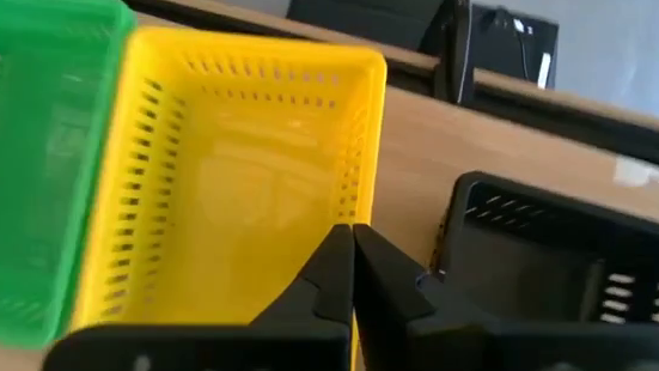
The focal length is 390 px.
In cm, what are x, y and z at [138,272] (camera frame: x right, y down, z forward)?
(-9.4, 4.3, 18.4)

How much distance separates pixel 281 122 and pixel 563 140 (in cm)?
16.6

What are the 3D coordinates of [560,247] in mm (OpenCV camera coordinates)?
(128, 34, 221)

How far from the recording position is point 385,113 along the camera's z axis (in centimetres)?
23.1

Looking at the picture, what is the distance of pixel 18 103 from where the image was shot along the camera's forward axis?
0.226 meters

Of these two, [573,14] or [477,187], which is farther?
[573,14]

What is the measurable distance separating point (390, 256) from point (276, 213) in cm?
12.8

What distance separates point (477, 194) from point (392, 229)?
0.188ft

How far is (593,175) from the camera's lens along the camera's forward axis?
0.233m

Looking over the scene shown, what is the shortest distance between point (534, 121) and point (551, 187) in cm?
5.1

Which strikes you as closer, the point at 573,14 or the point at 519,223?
the point at 519,223

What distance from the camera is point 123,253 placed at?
0.170m

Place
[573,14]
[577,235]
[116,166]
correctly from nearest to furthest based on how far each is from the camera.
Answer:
[116,166] < [577,235] < [573,14]

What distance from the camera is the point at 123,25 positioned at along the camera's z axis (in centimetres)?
17.8

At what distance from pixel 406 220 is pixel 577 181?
103 mm

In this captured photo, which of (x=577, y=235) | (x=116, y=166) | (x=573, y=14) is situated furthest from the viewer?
(x=573, y=14)

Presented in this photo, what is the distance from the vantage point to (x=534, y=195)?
0.558 ft

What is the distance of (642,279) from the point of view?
198 mm

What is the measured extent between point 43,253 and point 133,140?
0.110 meters

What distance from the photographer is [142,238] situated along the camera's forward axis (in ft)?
0.607

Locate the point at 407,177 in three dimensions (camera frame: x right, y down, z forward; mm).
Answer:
(45, -5, 227)

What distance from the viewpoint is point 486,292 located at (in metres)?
0.221

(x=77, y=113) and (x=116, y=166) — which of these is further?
(x=77, y=113)
